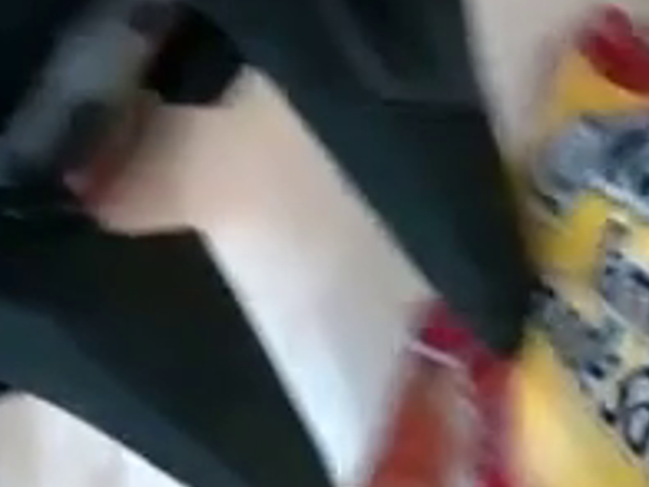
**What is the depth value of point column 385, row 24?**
5 inches

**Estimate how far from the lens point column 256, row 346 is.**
7 inches

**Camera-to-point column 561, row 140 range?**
5 inches

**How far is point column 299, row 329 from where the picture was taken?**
10 inches

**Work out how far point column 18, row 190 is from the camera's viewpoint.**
7 inches

